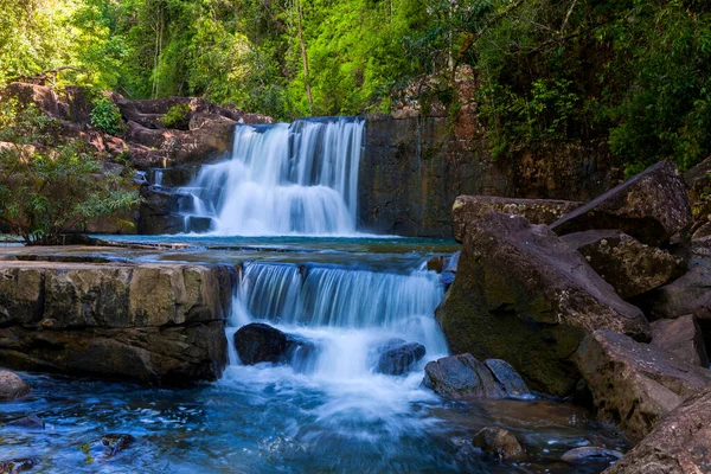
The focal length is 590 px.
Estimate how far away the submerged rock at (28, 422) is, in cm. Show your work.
Edges: (7, 423), (45, 423)
True size ≈ 30.9 cm
Size in pixels = 45 - 7 = 38 px
Depth = focal length · true size / size in pixels = 590 · 30.9 / 38 = 479.8 cm
